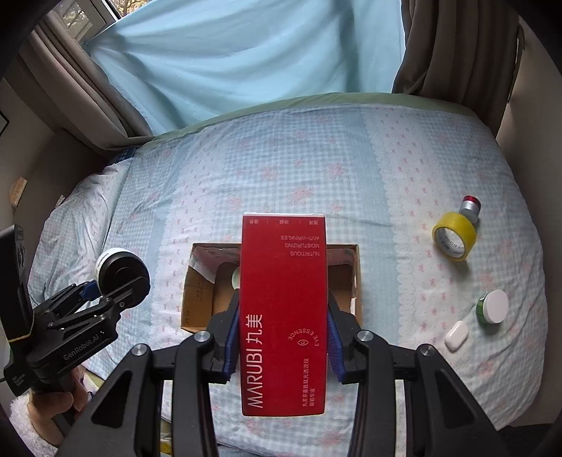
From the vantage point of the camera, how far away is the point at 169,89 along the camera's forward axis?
2.436ft

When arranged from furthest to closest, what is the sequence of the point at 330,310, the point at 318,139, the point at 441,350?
the point at 318,139, the point at 441,350, the point at 330,310

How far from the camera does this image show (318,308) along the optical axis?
0.089m

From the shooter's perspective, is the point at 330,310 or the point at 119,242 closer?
the point at 330,310

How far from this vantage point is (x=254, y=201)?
0.516 m

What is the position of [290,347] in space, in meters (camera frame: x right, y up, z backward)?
(0.004, -0.045, -0.084)

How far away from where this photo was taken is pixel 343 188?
46.6cm

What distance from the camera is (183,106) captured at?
857 mm

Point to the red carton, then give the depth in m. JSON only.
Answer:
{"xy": [283, 316], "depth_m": 0.087}

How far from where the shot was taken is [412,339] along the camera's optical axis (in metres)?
0.326

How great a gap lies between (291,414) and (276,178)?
508 mm

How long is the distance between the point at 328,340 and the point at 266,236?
54mm

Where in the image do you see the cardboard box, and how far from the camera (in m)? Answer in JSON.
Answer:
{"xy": [355, 278], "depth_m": 0.310}

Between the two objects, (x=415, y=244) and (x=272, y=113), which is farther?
(x=272, y=113)

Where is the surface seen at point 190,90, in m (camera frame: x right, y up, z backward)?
(-0.427, 0.712, -0.768)

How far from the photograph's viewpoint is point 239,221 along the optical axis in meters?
0.506

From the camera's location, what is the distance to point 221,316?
88 millimetres

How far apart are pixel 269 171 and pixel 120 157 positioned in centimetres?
81.8

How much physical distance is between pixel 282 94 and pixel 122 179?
2.656 ft
